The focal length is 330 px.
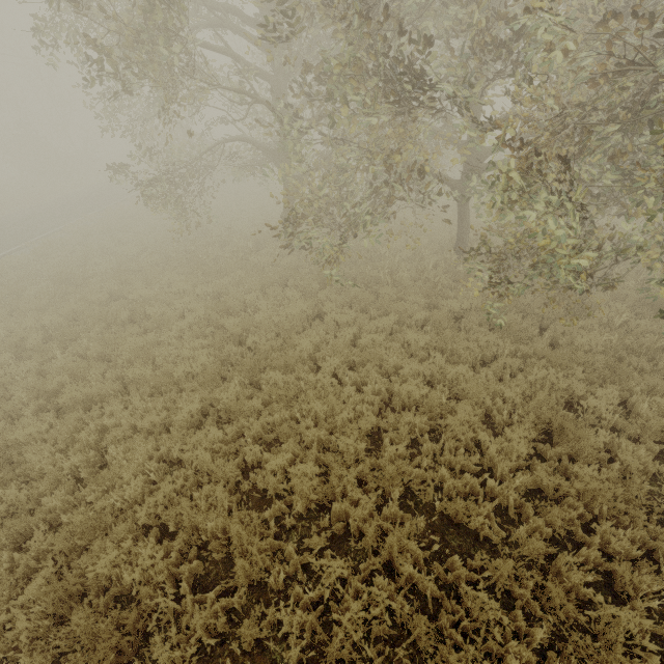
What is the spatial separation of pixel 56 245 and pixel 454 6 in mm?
18411

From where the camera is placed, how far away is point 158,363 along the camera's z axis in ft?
27.2

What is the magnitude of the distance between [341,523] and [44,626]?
12.1 ft

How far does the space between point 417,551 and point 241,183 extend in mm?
27287

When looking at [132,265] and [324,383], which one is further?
[132,265]

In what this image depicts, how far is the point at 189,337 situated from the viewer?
29.5 ft

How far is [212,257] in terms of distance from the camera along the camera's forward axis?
13.2 m

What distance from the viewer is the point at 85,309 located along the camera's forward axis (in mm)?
10602

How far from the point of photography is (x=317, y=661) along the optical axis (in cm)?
384

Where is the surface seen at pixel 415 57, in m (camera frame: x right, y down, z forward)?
(1.86, -6.12, 7.40)

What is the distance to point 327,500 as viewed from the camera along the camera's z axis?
17.2 ft

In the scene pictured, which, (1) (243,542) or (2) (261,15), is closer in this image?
(1) (243,542)

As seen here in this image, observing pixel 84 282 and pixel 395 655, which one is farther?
pixel 84 282

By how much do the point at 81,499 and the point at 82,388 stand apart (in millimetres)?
2568

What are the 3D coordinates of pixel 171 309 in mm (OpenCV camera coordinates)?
(-4907, -683, 10164)

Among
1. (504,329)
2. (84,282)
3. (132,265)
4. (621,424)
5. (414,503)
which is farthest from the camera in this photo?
(132,265)

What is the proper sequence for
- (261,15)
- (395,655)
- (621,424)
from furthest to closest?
(261,15), (621,424), (395,655)

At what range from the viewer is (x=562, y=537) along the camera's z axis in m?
4.69

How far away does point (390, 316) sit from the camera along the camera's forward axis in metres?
8.55

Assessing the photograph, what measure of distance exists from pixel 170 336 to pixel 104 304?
13.5 feet

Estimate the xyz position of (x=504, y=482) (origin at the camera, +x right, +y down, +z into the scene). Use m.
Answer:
(2.60, 2.28, 5.00)

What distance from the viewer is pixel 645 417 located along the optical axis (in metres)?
5.92
